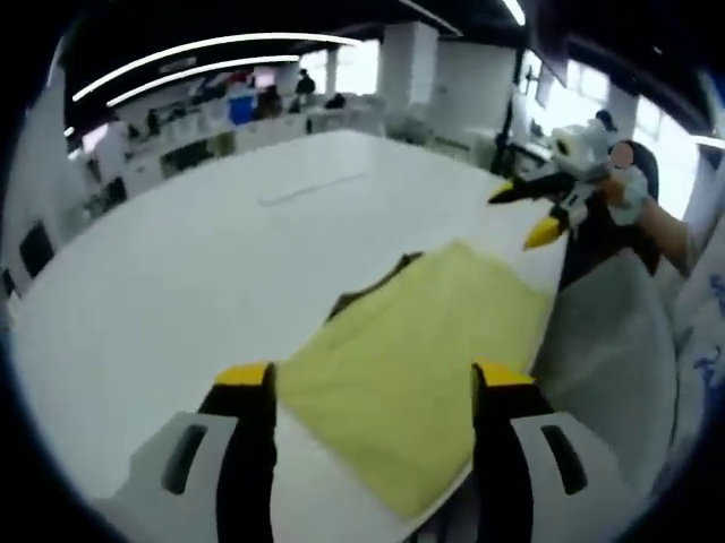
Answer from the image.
So how far is the yellow template at (x=414, y=368) from the white table at (x=204, y=260) (m)? ~0.363 m.
So how far is the point at (x=400, y=89) from the point at (x=466, y=122) (m)? ~1.435 m.
So how far is the point at (x=229, y=138) from the point at (x=512, y=384) (m)? ~2.662 m.
So how far is the point at (x=291, y=273) from the point at (x=303, y=222) (m)? ~0.138 m.
checking depth order, the white table at (x=204, y=260) or the yellow template at (x=414, y=368) nearer the camera? The yellow template.
